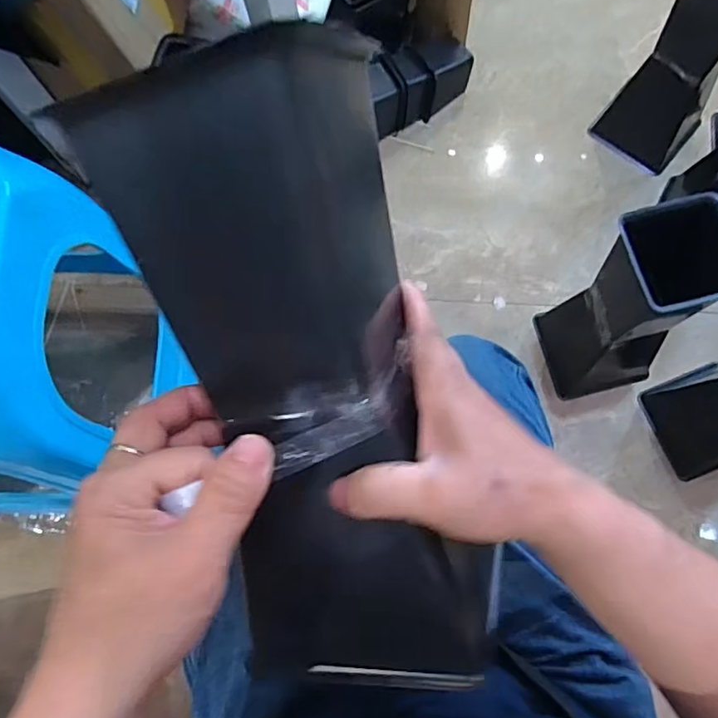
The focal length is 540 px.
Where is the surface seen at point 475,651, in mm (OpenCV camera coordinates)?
(65, 162, 278)

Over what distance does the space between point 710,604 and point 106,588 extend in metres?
0.255

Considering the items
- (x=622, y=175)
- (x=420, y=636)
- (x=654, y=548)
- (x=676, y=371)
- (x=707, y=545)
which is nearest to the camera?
(x=654, y=548)

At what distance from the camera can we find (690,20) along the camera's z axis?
765 millimetres

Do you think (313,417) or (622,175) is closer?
(313,417)

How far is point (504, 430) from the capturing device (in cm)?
26.0

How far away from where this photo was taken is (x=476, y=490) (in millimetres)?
237

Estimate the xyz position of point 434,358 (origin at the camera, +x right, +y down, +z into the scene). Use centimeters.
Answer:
(4.0, 0.1, 27.8)

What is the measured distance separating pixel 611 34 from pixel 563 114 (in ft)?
0.585

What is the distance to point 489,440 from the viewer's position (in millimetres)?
252

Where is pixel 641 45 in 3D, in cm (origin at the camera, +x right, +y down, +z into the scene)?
(49.4, -53.8, 98.2)

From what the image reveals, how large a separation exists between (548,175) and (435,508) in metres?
0.862

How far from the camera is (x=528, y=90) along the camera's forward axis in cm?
101.4

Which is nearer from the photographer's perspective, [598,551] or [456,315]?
[598,551]

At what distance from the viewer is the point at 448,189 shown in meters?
0.960

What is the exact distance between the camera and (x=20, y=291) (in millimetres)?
469

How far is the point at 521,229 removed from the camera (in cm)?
91.9

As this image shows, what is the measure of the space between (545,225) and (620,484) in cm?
44.1

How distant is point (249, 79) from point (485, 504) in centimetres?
19.3

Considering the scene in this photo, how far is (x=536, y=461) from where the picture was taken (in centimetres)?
25.2

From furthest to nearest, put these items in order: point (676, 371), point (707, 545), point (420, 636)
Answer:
point (676, 371) → point (707, 545) → point (420, 636)

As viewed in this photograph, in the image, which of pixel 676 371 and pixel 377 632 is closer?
pixel 377 632

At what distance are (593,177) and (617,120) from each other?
9.1cm
